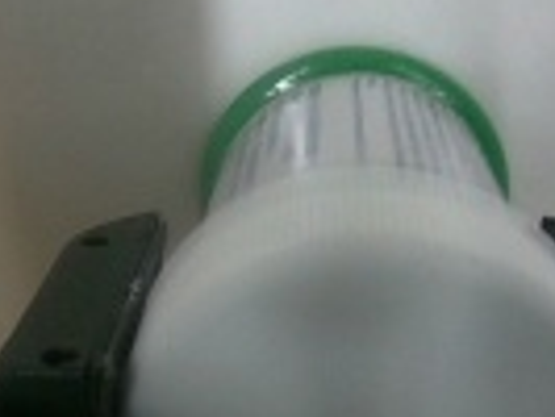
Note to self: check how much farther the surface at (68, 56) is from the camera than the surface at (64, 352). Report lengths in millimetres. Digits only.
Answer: 41
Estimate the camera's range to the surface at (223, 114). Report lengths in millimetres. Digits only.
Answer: 120
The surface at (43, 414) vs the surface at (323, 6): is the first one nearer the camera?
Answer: Yes
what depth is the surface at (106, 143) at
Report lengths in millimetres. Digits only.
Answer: 122
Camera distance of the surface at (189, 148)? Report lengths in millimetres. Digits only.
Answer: 122
